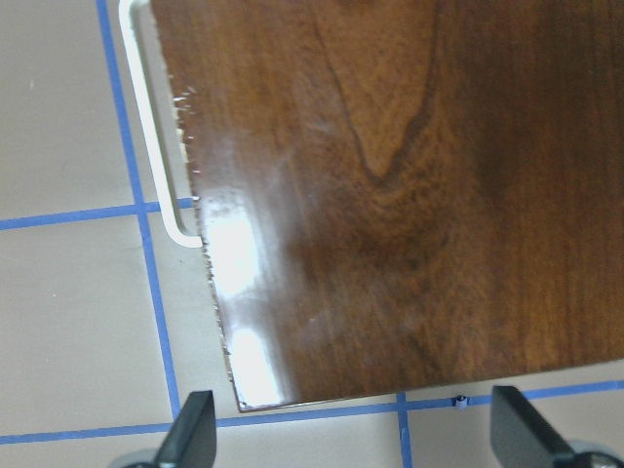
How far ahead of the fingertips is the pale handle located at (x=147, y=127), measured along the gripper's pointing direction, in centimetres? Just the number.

14

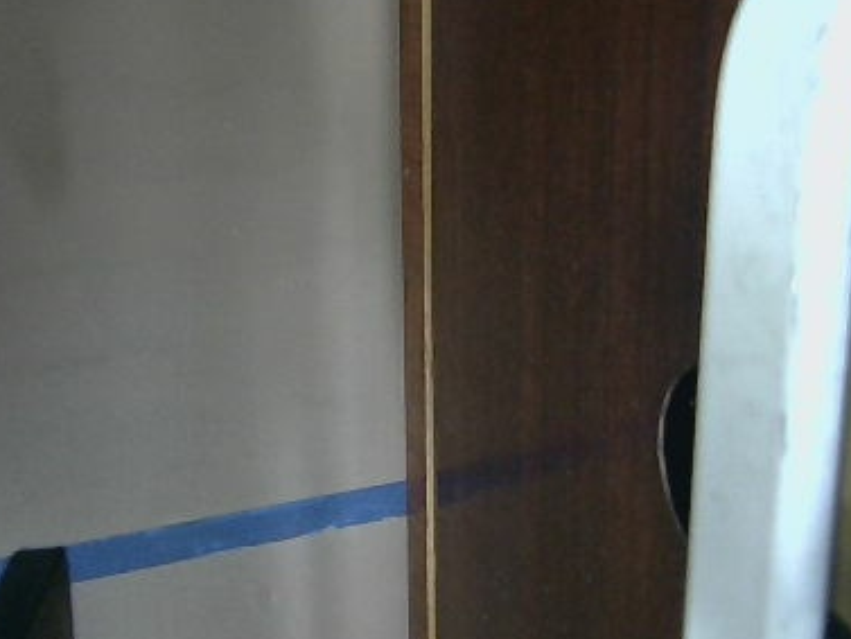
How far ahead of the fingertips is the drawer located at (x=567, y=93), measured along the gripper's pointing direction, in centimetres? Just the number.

4

